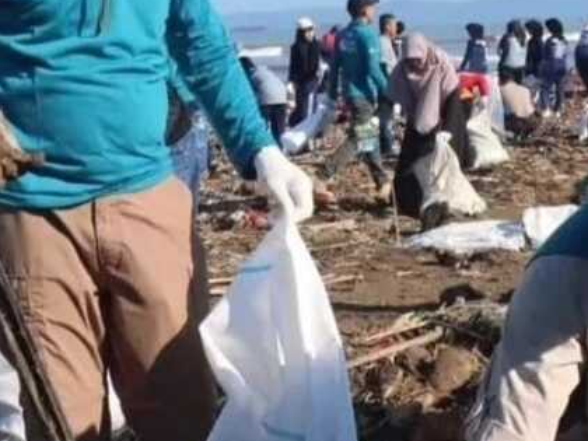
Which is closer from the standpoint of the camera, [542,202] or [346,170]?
[542,202]

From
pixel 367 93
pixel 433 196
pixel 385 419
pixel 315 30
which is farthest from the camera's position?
pixel 315 30

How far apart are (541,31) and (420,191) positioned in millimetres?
12125

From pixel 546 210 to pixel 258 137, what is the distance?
4062 millimetres

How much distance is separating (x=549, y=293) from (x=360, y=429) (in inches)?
78.9

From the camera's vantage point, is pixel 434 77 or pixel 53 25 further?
pixel 434 77

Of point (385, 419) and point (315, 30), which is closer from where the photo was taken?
point (385, 419)

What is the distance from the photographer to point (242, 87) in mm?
3394

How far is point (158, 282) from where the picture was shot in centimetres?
309

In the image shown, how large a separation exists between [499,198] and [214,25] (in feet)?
24.9

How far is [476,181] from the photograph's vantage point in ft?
38.4

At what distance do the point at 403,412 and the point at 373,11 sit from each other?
29.2 ft

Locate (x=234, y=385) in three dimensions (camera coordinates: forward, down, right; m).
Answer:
(2.84, 0.32, -0.12)

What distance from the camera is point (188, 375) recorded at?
10.4ft

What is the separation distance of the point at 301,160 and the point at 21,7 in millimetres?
11330

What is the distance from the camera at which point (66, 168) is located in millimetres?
2990

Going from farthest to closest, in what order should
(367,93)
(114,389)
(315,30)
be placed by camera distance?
(315,30)
(367,93)
(114,389)

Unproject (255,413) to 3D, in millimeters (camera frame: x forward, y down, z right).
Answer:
(2821, 375, -77)

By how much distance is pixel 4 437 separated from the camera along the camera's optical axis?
3930mm

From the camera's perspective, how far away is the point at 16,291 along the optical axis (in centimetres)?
298

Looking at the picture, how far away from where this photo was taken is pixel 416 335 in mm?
4973

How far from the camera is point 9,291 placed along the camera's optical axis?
2882 millimetres

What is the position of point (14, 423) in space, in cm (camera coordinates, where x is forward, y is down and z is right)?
(390, 56, -77)
